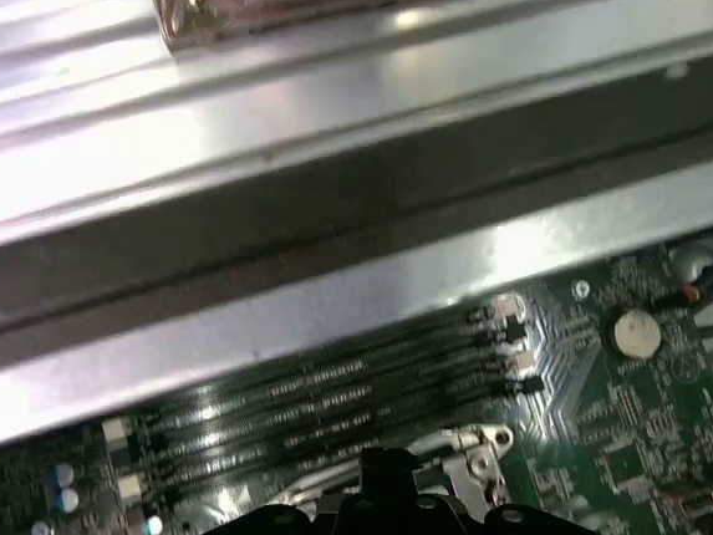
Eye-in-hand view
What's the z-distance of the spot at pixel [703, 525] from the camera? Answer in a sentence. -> The spot at pixel [703, 525] has a depth from the camera of 19.4 cm.
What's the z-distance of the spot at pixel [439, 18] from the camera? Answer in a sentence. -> The spot at pixel [439, 18] has a depth from the camera of 24.3 cm.
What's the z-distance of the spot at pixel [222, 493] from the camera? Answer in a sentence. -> The spot at pixel [222, 493] has a depth from the camera of 18.4 cm.
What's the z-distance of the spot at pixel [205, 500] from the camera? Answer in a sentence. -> The spot at pixel [205, 500] has a depth from the camera of 18.4 cm.
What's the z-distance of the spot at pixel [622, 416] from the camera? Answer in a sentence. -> The spot at pixel [622, 416] has a depth from the camera of 19.9 cm.
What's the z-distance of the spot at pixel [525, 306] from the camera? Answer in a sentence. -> The spot at pixel [525, 306] has a depth from the camera of 20.4 cm.
